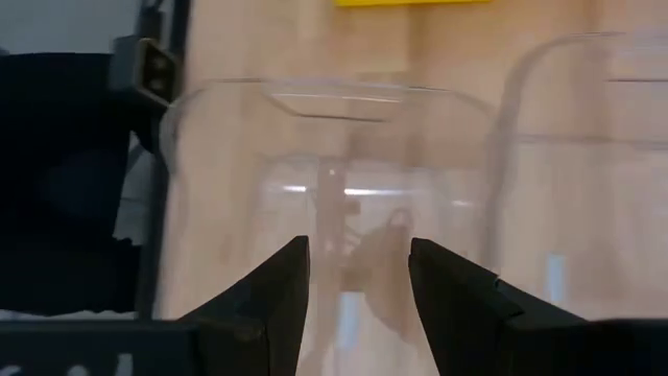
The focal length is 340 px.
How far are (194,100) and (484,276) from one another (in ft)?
0.917

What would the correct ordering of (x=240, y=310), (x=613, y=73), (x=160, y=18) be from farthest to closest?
(x=160, y=18)
(x=613, y=73)
(x=240, y=310)

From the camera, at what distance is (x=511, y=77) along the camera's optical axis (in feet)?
0.824

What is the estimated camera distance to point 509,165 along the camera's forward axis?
0.795ft

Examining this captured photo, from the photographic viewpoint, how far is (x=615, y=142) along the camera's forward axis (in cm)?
23.4

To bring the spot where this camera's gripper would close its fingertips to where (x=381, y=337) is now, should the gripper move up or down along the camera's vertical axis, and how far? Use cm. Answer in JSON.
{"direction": "down", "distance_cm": 8.6}

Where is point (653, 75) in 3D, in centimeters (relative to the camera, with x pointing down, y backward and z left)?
(-8.0, -23.6, -22.7)

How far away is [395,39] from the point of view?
27.0 centimetres

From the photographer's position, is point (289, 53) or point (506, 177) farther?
point (289, 53)

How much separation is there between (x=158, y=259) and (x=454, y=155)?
247 millimetres

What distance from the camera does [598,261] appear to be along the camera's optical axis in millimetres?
224

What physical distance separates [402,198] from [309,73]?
12.7 cm

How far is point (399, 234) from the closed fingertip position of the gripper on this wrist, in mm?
144

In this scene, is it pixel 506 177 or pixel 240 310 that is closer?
pixel 240 310

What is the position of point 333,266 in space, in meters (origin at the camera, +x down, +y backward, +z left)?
(0.057, -0.251, -0.001)

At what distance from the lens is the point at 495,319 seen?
60 millimetres

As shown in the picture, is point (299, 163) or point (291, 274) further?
point (299, 163)

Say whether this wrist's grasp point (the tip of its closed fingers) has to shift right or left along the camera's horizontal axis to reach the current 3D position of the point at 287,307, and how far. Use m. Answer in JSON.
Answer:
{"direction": "left", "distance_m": 0.020}

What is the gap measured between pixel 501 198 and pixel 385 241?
88mm

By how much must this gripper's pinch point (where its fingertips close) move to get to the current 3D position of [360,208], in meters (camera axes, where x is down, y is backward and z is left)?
(-0.004, -0.145, -0.011)

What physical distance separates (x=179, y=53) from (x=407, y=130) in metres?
0.210

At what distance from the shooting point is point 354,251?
250 millimetres

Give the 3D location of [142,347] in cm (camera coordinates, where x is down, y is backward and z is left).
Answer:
(1.7, -3.6, 2.0)

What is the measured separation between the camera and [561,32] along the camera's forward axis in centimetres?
25.1

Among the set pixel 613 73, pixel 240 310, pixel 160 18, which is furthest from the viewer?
pixel 160 18

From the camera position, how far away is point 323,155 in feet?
0.869

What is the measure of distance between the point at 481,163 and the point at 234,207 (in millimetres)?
191
